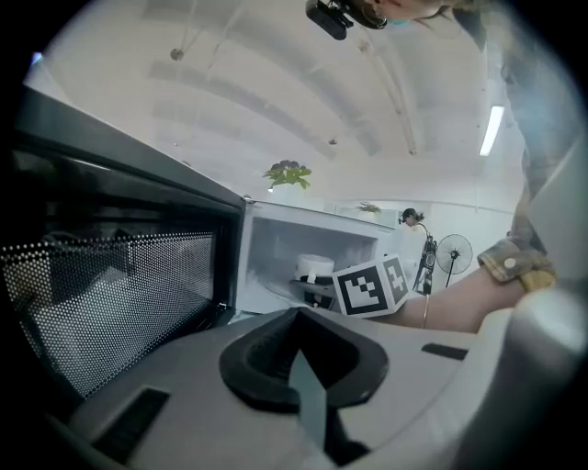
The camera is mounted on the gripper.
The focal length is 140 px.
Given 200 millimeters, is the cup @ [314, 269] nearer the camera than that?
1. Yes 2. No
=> 2.
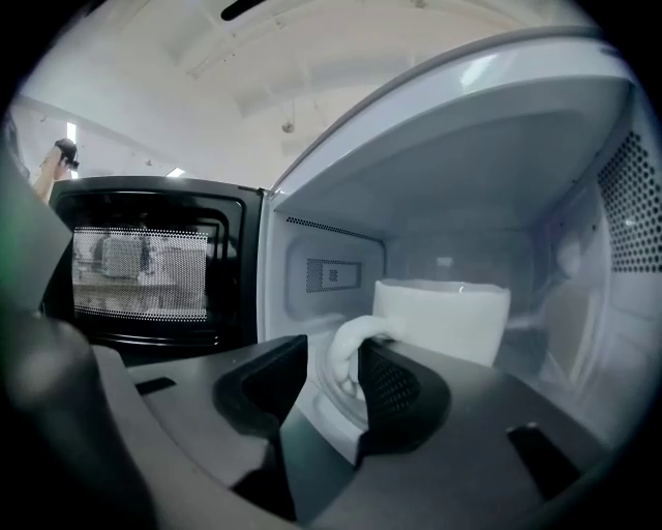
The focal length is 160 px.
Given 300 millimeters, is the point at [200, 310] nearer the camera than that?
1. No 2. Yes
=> 2.
